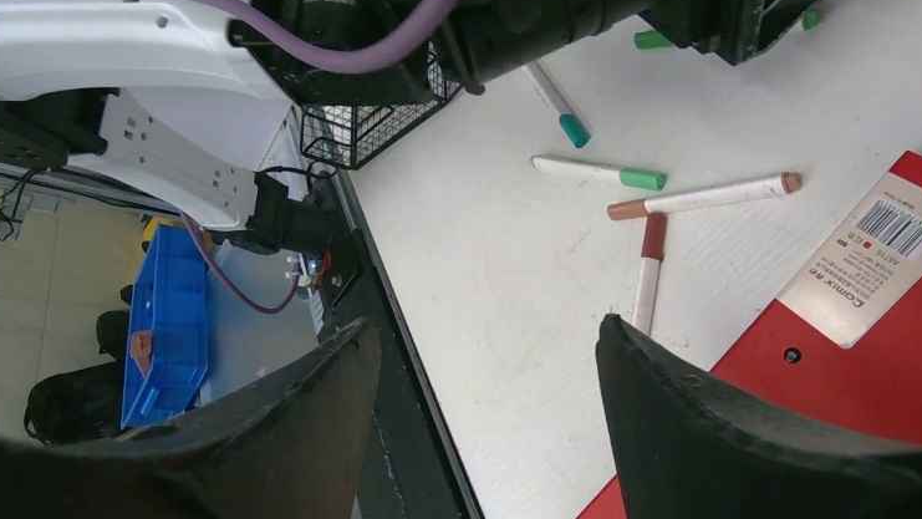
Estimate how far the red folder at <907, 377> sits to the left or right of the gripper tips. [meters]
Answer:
0.189 m right
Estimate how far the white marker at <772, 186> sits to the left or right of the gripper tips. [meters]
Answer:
0.161 m right
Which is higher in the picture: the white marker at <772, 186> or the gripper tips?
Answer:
The white marker at <772, 186>
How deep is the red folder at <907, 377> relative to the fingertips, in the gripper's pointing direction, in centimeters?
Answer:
3.3 cm
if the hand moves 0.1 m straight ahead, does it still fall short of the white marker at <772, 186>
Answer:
Yep
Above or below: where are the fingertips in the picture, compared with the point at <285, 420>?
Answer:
Above
